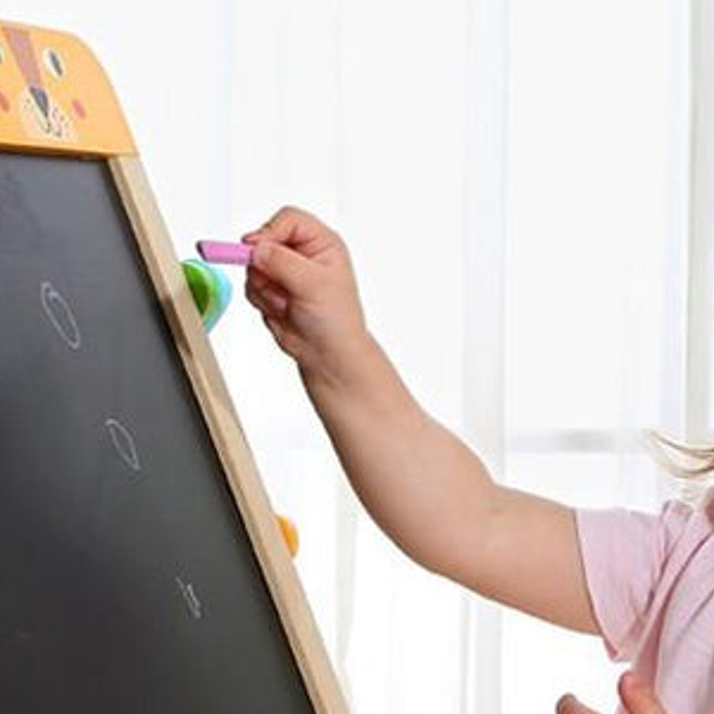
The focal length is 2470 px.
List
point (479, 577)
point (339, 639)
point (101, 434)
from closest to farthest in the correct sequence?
point (101, 434) → point (479, 577) → point (339, 639)

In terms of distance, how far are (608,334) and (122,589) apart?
202cm

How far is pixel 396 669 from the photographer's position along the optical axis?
280 centimetres

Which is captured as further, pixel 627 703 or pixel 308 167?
pixel 308 167

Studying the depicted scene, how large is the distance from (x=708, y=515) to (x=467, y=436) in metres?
1.52

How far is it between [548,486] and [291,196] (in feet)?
1.51

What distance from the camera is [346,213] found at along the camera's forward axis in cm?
280

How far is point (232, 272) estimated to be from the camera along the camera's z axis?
2712 mm

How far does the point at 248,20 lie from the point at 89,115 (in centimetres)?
176

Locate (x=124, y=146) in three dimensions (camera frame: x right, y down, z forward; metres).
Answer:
(-0.10, -0.09, 1.07)

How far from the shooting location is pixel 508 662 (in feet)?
9.45

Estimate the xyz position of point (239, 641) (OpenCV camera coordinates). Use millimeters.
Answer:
(-48, 115, 995)

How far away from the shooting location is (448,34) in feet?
9.30

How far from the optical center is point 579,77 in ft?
9.45

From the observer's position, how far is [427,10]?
9.29ft

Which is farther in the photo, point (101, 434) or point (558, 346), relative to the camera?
point (558, 346)

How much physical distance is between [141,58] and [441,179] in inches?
14.5

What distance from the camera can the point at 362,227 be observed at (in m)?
2.82

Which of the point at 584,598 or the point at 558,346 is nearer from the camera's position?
the point at 584,598

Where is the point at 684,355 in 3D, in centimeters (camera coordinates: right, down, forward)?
(38, 0, 288)

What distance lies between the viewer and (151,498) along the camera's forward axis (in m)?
0.96

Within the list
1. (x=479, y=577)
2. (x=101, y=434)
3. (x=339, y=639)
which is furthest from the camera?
(x=339, y=639)

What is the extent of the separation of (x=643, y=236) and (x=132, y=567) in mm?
2021
